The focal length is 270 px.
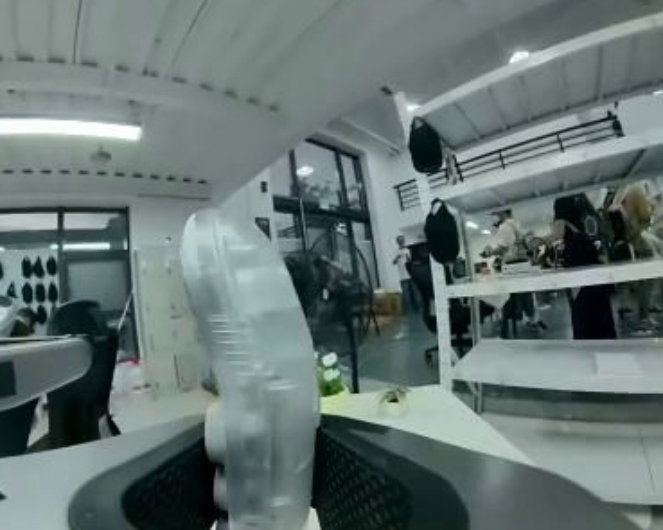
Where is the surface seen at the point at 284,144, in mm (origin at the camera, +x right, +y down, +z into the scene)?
(-458, -1288, 2743)

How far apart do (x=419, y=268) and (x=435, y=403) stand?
1.85 m

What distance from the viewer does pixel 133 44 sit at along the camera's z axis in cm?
124.3

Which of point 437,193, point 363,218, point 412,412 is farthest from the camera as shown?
point 363,218

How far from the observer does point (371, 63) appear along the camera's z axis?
1.94m

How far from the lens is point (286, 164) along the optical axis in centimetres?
568.5

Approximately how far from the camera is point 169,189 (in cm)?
335.5

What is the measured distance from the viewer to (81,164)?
89.42 inches

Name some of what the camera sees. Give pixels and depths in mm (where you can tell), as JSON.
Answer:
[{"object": "calculator", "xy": [252, 432]}, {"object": "table", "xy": [405, 406], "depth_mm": 626}]

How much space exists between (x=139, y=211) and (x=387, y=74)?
10.959 ft

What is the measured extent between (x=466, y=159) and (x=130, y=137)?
709.4 centimetres

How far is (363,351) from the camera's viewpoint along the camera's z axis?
10.829 ft

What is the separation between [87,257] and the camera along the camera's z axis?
2.64 metres

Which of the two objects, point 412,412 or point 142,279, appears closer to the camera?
point 412,412

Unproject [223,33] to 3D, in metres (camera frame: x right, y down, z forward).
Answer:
(-0.649, -1.624, 1.461)

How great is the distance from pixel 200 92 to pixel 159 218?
2.07 m

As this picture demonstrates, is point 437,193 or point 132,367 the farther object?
point 132,367

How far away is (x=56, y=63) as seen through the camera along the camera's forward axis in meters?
1.03
